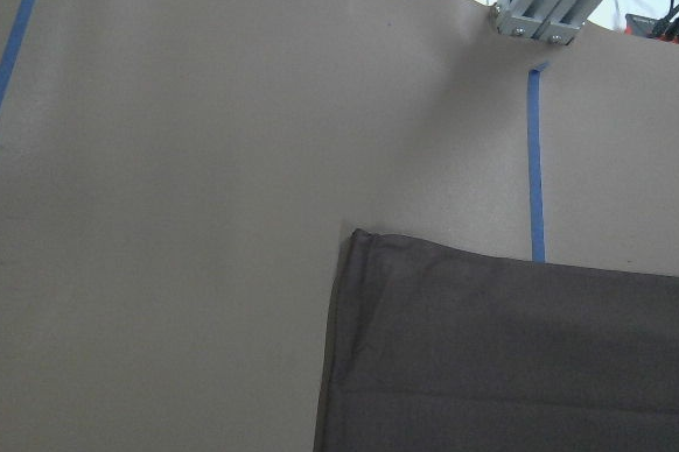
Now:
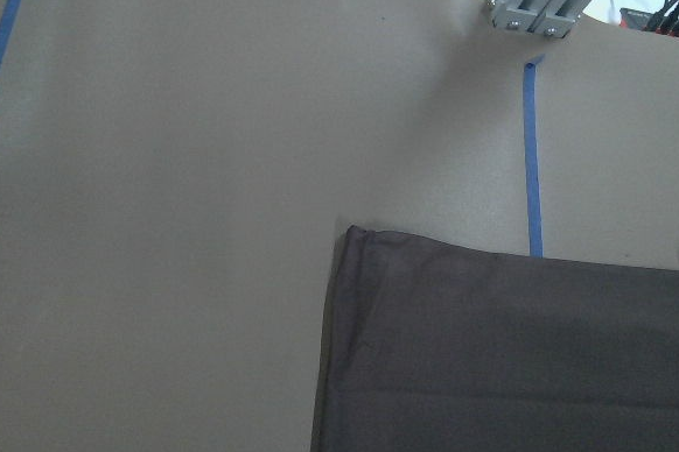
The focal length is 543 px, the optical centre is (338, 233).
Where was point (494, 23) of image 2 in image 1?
[498, 30]
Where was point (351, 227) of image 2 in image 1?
[356, 231]
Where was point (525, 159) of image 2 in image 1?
[528, 164]
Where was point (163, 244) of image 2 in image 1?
[171, 246]
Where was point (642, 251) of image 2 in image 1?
[644, 256]
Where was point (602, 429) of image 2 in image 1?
[602, 433]
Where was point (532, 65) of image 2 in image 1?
[537, 72]
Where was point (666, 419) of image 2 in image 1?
[666, 424]
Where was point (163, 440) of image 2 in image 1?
[169, 439]
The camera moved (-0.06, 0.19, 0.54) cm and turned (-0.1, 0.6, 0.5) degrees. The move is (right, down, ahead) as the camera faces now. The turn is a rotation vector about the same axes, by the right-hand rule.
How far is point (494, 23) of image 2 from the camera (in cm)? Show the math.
Match in image 1: (498, 30)
Lens distortion: small
Without the rotation = (498, 30) rotated by (0.1, -0.6, -0.5) degrees = (490, 28)
Disparity in y = 28 - 23 = 5 px, too small to triangulate
Depth by eye: about 45.5 cm
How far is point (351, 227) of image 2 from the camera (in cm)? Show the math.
Match in image 1: (356, 231)
Lens distortion: small
Without the rotation = (356, 231) rotated by (0.1, -0.6, -0.5) degrees = (350, 230)
Disparity in y = 230 - 227 = 3 px, too small to triangulate
Depth by eye: about 38.0 cm
